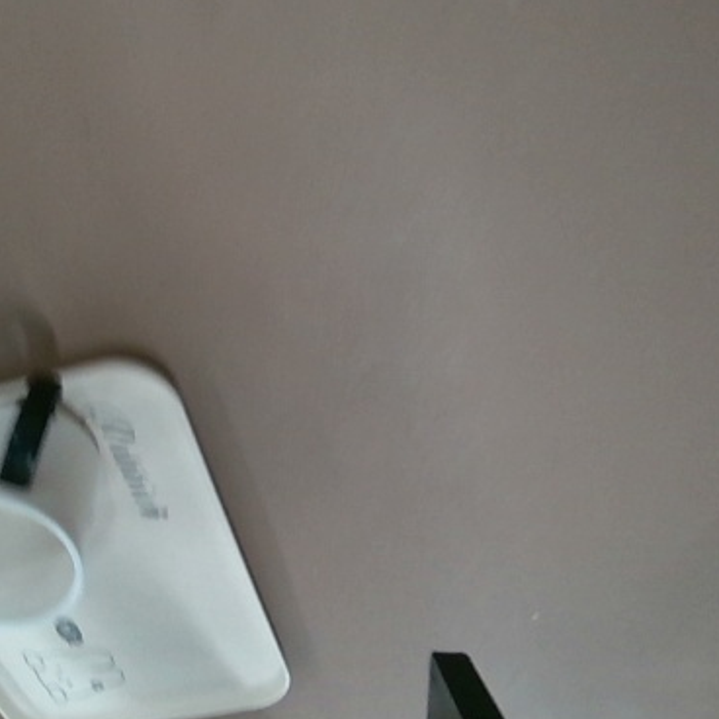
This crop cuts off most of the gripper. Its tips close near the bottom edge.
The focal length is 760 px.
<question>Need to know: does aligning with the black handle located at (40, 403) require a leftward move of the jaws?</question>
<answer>yes</answer>
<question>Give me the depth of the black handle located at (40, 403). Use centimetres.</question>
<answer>36.0</answer>
